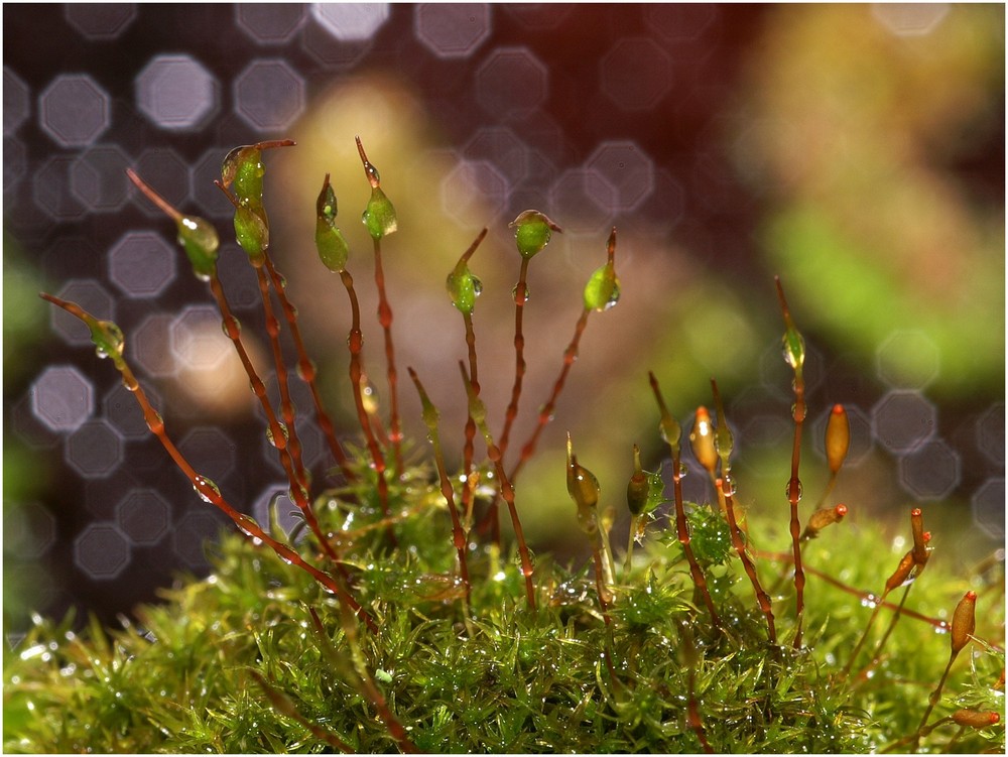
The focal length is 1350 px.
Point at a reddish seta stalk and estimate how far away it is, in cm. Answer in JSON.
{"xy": [795, 449], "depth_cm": 3.6}
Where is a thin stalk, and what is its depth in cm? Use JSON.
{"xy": [253, 376], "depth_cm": 3.7}
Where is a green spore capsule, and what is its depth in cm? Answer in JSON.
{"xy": [187, 232], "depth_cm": 3.4}
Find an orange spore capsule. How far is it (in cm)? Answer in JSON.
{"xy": [704, 440], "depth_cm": 3.7}
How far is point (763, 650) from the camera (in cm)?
4.0
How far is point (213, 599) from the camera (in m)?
0.052
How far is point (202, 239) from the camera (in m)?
0.034
